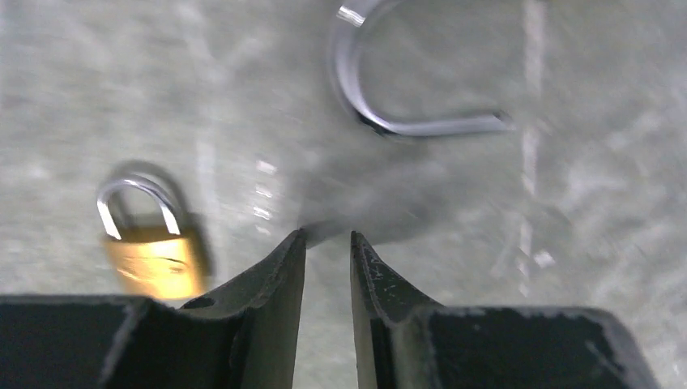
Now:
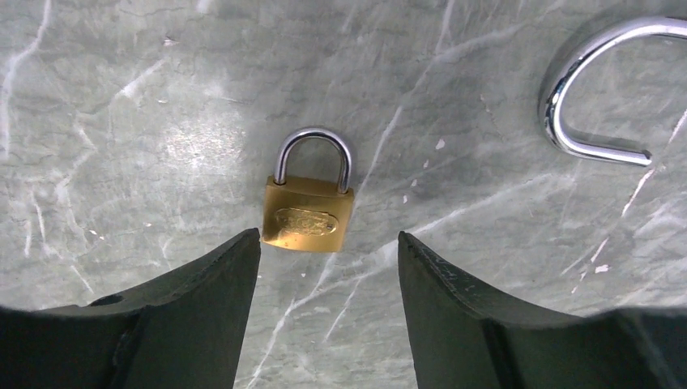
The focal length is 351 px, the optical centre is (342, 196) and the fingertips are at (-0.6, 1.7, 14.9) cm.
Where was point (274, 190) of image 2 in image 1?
[114, 246]
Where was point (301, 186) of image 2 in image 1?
[136, 237]
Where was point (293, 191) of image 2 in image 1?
[131, 243]
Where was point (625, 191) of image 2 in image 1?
[513, 162]
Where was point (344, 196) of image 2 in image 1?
[180, 237]
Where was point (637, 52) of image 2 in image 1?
[422, 8]
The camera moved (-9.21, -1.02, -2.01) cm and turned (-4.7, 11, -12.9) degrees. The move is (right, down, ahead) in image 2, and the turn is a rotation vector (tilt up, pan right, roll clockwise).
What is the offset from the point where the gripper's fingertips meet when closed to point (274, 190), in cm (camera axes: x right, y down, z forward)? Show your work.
In image 1: (114, 246)
Lens distortion: small
Without the rotation = (114, 246) rotated by (4.7, -11, 12.9) degrees = (1, 154)
Disparity in x = 1 - 274 = -273 px
Pixels from centre = 1 - 342 = -341 px
Depth = (focal length * move right - pixels from centre * move ahead) / disparity = (351 * (-9.21) - (-341) * (-2.01)) / (-273) = (-3232.71 - 685.41) / (-273) = -3918.12 / (-273) = 14.4 cm
Right of the camera = (x - centre x) * depth / focal length = (274 - 342) * 14.4 / 351 = -2.8 cm
Down from the camera = (y - centre y) * depth / focal length = (190 - 196) * 14.4 / 351 = -0.2 cm
Offset = (right, down, depth) - fingertips = (-2.8, -0.2, 14.4) - (-0.6, 1.7, 14.9) = (-2.2, -1.9, -0.5) cm
Between the fingers? maybe
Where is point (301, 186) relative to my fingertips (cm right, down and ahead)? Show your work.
In image 1: (136, 237)
Lens distortion: small
Without the rotation = (136, 237) rotated by (4.7, -11, 12.9) degrees = (32, 150)
Disparity in x = 32 - 301 = -269 px
Pixels from centre = 32 - 342 = -310 px
Depth = (focal length * move right - pixels from centre * move ahead) / disparity = (351 * (-9.21) - (-310) * (-2.01)) / (-269) = (-3232.71 - 623.1) / (-269) = -3855.81 / (-269) = 14.3 cm
Right of the camera = (x - centre x) * depth / focal length = (301 - 342) * 14.3 / 351 = -1.7 cm
Down from the camera = (y - centre y) * depth / focal length = (186 - 196) * 14.3 / 351 = -0.4 cm
Offset = (right, down, depth) - fingertips = (-1.7, -0.4, 14.3) - (-0.6, 1.7, 14.9) = (-1.1, -2.1, -0.6) cm
Between the fingers? no
